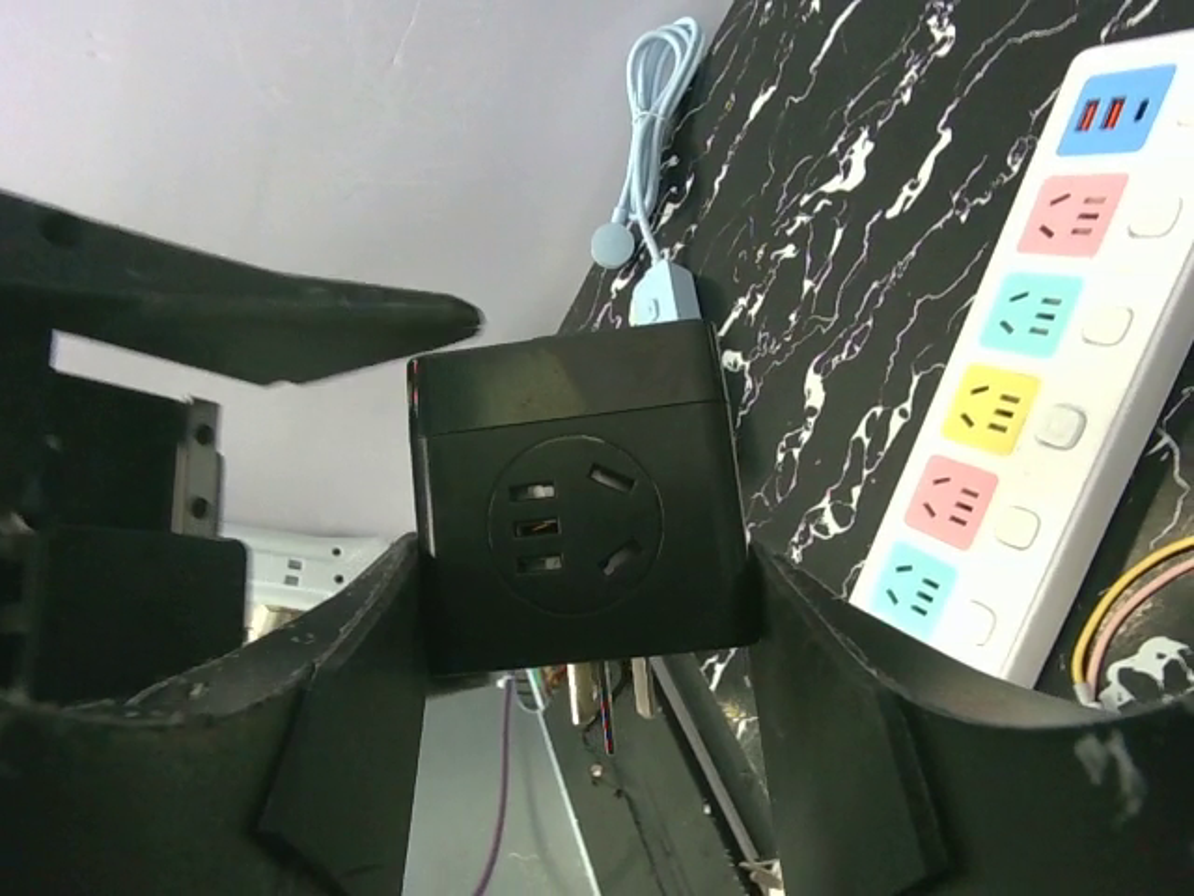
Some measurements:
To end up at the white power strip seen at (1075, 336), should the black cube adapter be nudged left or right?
Right.

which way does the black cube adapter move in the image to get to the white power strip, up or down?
Up.

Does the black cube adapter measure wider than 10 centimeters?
No.

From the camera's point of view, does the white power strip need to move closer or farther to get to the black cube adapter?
Closer.

